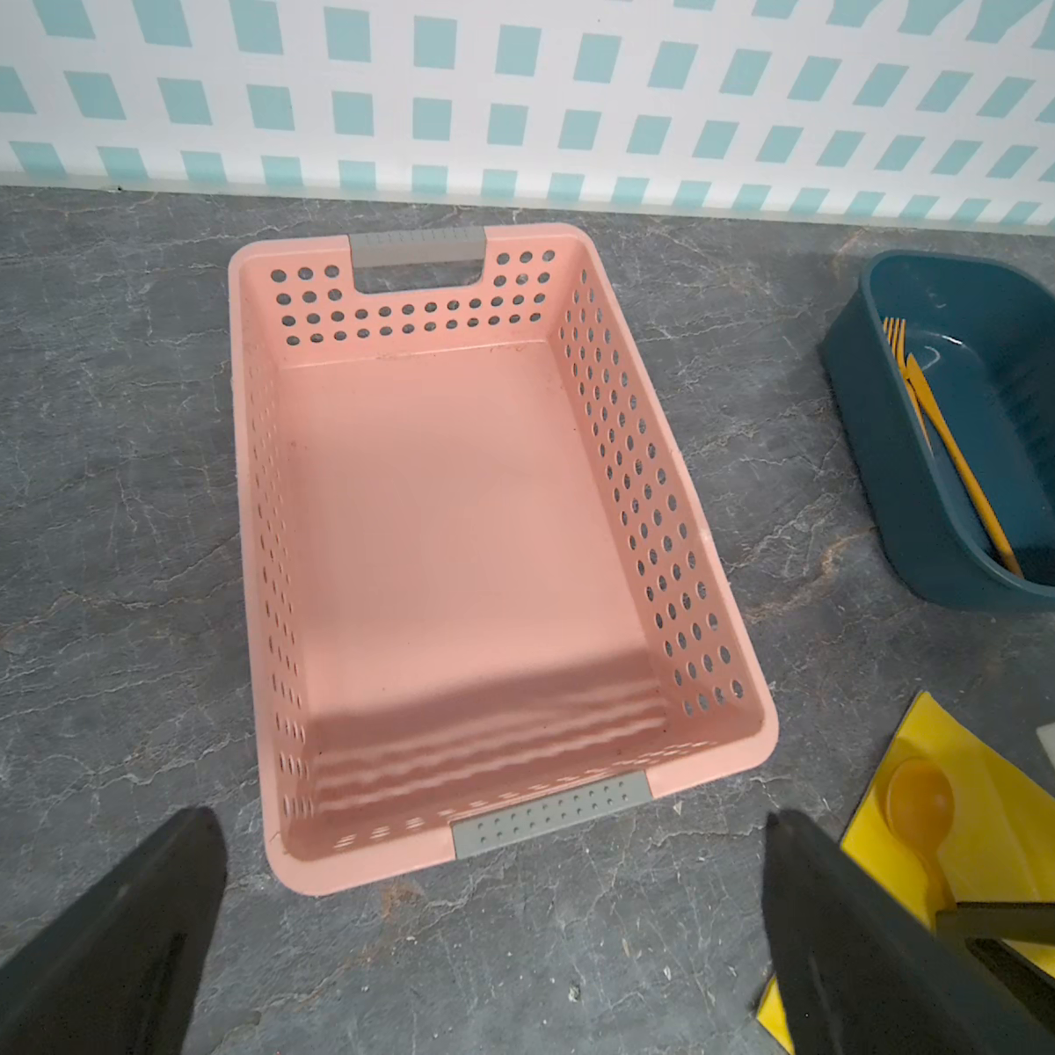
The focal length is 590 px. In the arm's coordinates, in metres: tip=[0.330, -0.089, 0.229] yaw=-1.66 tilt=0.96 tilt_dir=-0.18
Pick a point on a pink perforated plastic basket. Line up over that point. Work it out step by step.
Pink perforated plastic basket: at (638, 458)
Spot straight below the gripper: (435, 847)
Offset right in the image ≈ 0.109 m
Offset up in the image ≈ 0.178 m
Image right, in the arm's axes = (cos(yaw), sin(yaw)) = (cos(-1.66), sin(-1.66)) = (-0.089, -0.996)
Image up, in the arm's axes = (-sin(yaw), cos(yaw)) = (0.996, -0.089)
Move = offset right · image right + offset up · image up = 0.109 · (-0.089, -0.996) + 0.178 · (0.996, -0.089) = (0.168, -0.124) m
Target = tip + move = (0.330, -0.089) + (0.168, -0.124) = (0.498, -0.213) m
Distance to move = √(0.168² + (-0.124)²) = 0.209 m
Lined up to begin with (within 0.02 m)? 0.209 ≥ 0.02, so no
